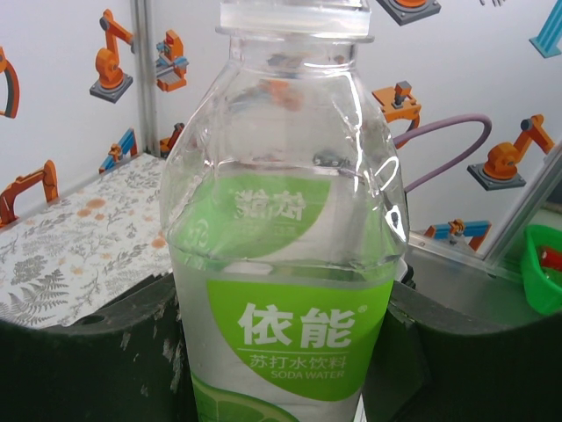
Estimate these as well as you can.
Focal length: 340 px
Give me the depth of the green label @ [294, 297].
Options: 2.8 in | 1.4 in | 0.7 in | 5.7 in
Answer:
2.8 in
hey which is further back, the point at [40, 144] or the point at [339, 331]
Options: the point at [339, 331] | the point at [40, 144]
Answer:
the point at [40, 144]
From where this photo was taken, how far away is the point at [127, 151]?
Options: 10.6 in | 40.7 in | 16.6 in | 26.0 in
Answer:
40.7 in
